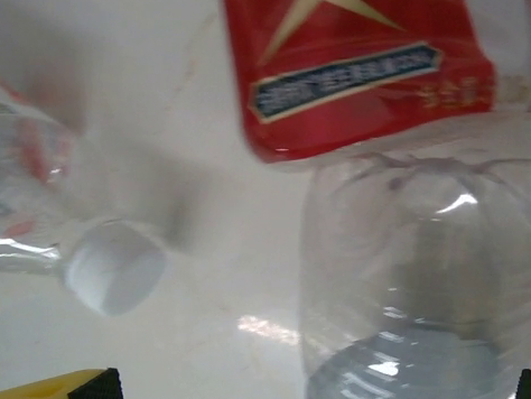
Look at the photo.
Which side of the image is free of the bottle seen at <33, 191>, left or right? right
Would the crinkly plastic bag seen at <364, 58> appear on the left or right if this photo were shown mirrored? left
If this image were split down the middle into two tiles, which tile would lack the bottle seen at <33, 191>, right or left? right
